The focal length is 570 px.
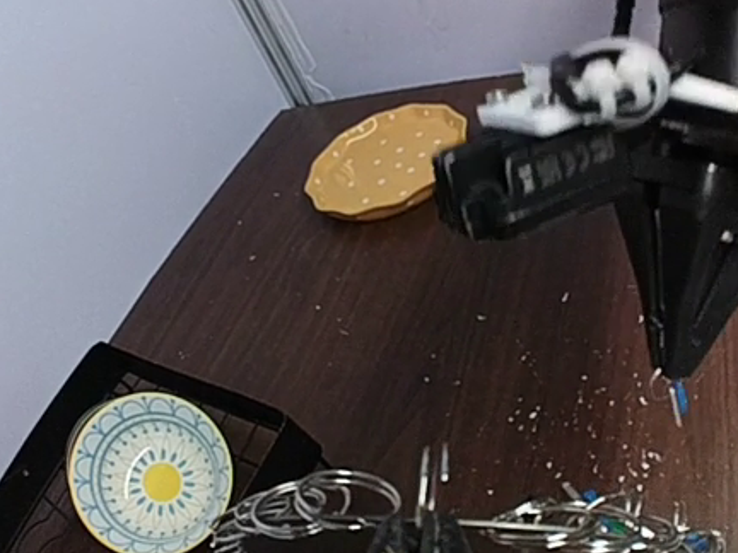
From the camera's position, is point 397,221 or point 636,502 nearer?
point 636,502

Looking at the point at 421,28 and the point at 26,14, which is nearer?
the point at 26,14

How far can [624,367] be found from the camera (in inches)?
14.38

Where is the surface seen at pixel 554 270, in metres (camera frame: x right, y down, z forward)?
(0.151, -0.004, 0.452)

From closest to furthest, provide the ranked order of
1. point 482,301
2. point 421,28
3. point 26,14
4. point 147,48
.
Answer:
point 482,301 < point 26,14 < point 147,48 < point 421,28

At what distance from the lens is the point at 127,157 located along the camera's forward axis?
0.680 m

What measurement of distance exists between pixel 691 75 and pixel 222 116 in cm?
76.1

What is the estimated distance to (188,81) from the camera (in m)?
0.754

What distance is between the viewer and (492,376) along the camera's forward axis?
1.340ft

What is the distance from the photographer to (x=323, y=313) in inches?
20.91

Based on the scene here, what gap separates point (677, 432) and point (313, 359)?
302 millimetres

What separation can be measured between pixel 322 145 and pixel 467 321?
0.401 meters

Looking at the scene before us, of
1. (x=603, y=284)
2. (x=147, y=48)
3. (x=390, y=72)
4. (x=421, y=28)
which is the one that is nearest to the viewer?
(x=603, y=284)

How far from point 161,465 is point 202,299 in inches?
9.69

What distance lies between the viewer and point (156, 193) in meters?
0.723

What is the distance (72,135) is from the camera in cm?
61.2

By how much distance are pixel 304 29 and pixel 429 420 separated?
67.4 cm

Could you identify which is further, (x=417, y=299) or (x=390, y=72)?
(x=390, y=72)

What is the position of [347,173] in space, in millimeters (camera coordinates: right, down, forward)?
(-25, -121, 666)

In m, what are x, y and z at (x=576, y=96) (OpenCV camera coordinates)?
(0.051, -0.044, 0.130)

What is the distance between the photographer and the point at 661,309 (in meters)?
0.188

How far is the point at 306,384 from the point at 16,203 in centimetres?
38.8

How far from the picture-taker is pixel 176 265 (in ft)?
2.319
